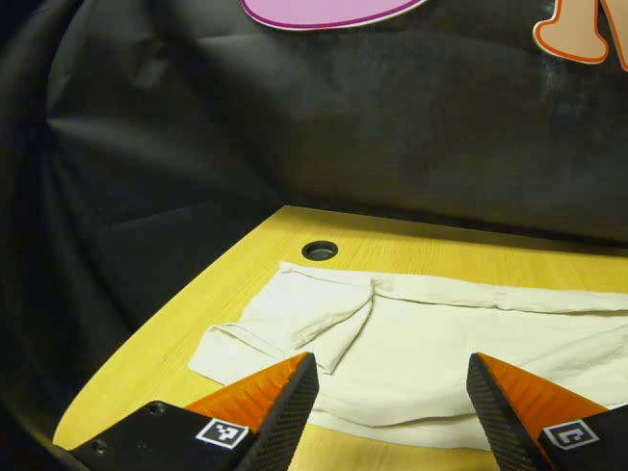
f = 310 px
Prompt: Does the spot at (212, 317) fall at a range of less than 100 mm from the camera?
(1) Yes
(2) No
Response: 2

Prompt: How far from the camera would you say the spot at (278, 394) is?
(1) 105 mm
(2) 703 mm
(3) 373 mm
(4) 198 mm
Response: 1

Prompt: From the camera, how far is the spot at (259, 258)?
(1) 106 mm
(2) 388 mm
(3) 742 mm
(4) 203 mm
Response: 2

Prompt: Which one is more in the foreground, the spot at (238, 369) or the spot at (208, 309)?
(1) the spot at (208, 309)
(2) the spot at (238, 369)
Response: 2

Prompt: How far is the spot at (318, 424) from where the picture was taken?
(1) 344 mm
(2) 187 mm
Response: 2

Prompt: what is distance between the spot at (390, 317) and the spot at (278, 394)
(1) 373 mm
(2) 42 mm
(3) 87 mm
(4) 180 mm
Response: 4

